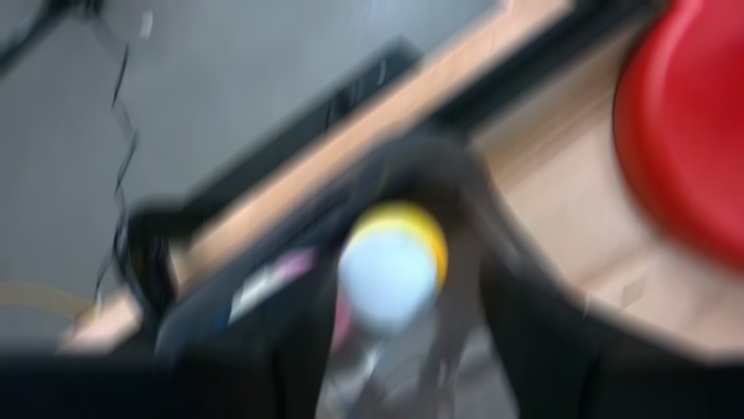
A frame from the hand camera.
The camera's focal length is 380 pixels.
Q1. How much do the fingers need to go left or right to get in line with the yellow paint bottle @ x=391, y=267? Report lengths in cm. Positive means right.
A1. -0.6

